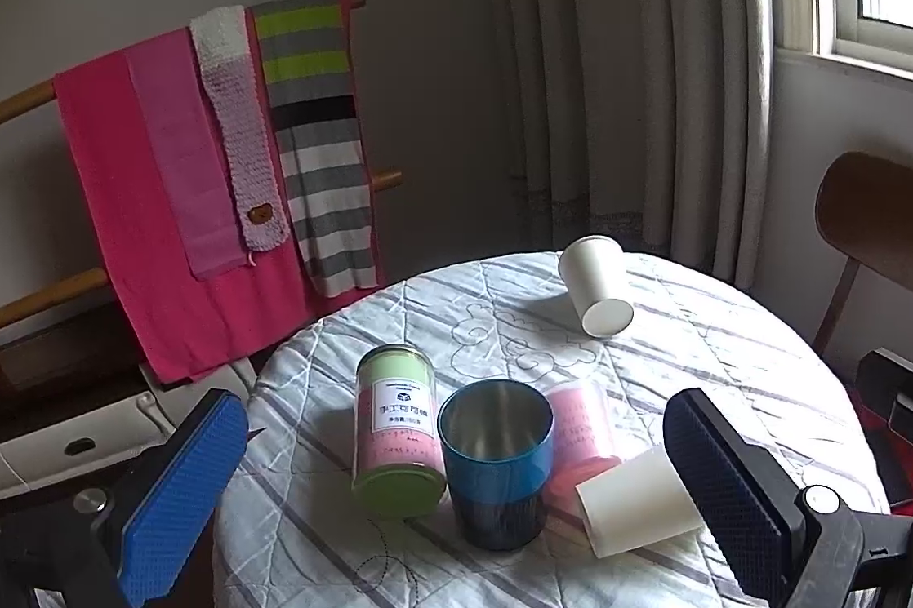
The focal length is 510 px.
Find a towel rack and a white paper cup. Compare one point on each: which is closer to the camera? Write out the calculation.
Towel rack: pixel (38, 95), depth ~ 82.7 cm
White paper cup: pixel (592, 264), depth ~ 50.3 cm
Depths: 50.3 < 82.7
Answer: white paper cup
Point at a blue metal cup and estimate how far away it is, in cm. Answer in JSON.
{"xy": [496, 426], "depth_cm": 28.1}
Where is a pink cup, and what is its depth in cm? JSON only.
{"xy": [583, 430], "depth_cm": 32.4}
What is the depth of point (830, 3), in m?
0.68
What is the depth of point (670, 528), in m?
0.26
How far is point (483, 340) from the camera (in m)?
0.52
